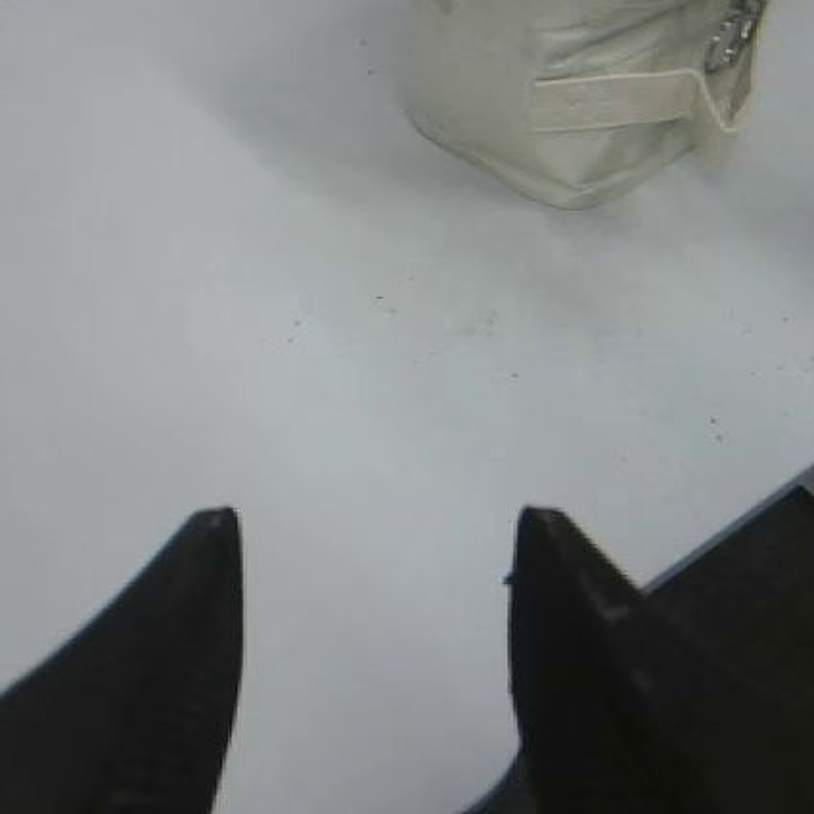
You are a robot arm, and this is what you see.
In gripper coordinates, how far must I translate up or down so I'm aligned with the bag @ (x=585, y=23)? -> up 5.1 cm
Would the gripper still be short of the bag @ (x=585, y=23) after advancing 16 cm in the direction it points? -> yes
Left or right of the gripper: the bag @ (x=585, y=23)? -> right
